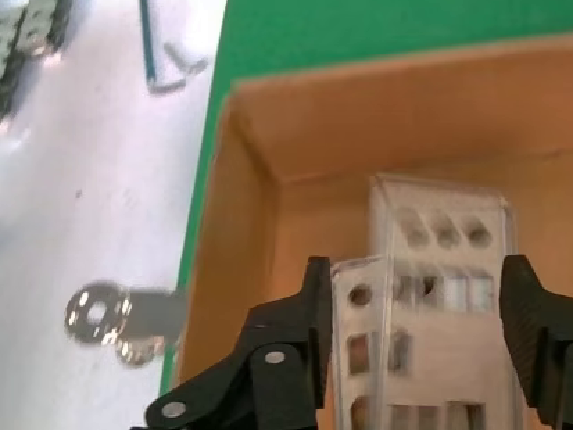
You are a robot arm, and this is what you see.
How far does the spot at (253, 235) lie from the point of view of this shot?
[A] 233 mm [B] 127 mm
[A] 233 mm
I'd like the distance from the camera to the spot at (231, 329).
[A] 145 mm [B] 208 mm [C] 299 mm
[B] 208 mm
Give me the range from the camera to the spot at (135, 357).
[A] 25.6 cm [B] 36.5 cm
[A] 25.6 cm
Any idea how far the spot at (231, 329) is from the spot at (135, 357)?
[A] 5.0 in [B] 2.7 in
[B] 2.7 in
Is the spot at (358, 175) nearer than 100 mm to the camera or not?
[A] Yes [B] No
[B] No
